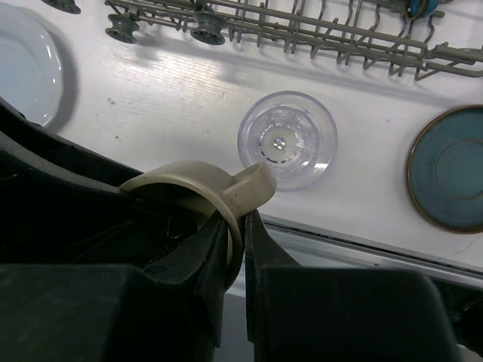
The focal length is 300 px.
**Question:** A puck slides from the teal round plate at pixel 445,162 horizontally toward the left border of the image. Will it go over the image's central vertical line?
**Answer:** yes

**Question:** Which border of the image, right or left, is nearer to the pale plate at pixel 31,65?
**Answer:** left

